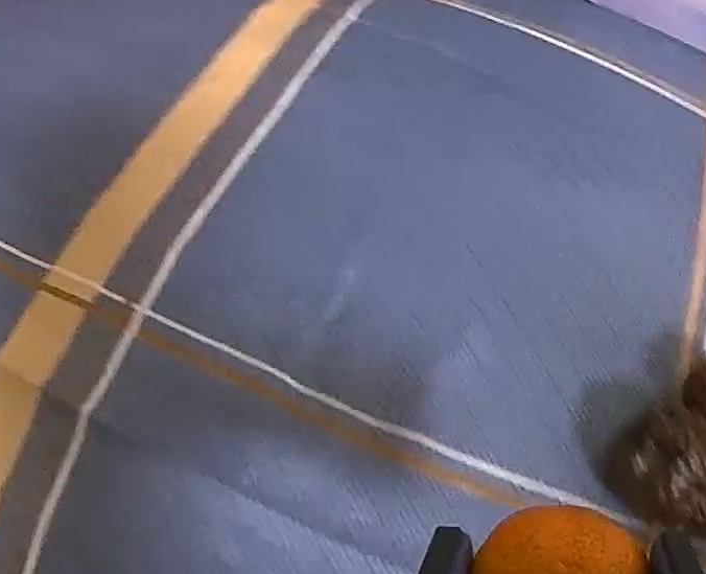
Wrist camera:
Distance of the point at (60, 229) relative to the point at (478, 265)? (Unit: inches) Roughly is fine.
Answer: 7 inches.
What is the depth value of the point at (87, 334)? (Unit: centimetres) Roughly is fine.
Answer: 22 centimetres.
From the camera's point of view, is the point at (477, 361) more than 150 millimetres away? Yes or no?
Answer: Yes.
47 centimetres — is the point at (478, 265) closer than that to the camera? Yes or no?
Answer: Yes.
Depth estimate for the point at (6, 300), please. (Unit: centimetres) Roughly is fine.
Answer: 22 centimetres.
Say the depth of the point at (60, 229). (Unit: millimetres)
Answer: 238 millimetres.
